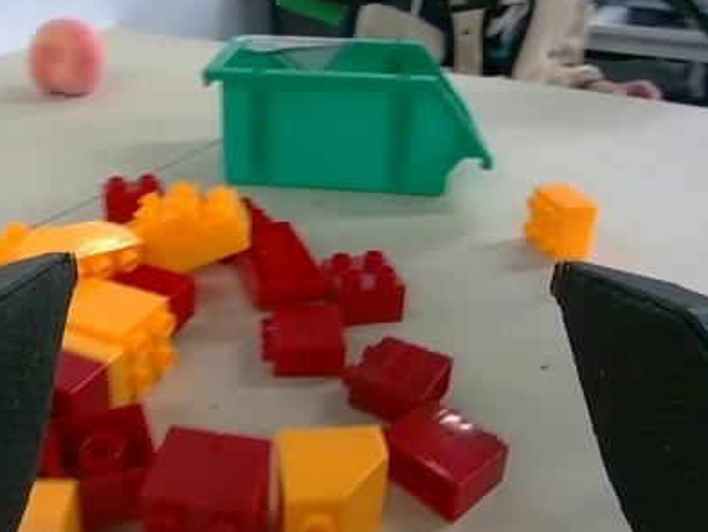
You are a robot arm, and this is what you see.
Q: Is the spot at pixel (287,224) in excess of 23 cm from the lens?
A: yes
Q: For the spot at pixel (204,175) and the spot at pixel (161,244), which is farther from the camera?
A: spot at pixel (204,175)
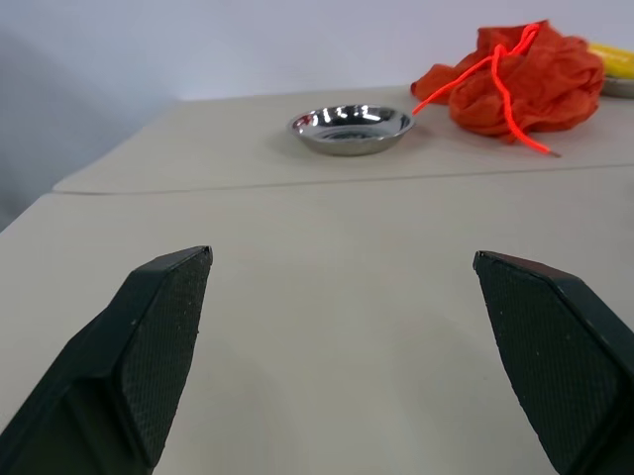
Q: Is the spot at pixel (576,405) in excess of 12 cm from the lens?
A: no
Q: For the spot at pixel (569,125) and the spot at pixel (524,369), which is farther from the camera?
A: spot at pixel (569,125)
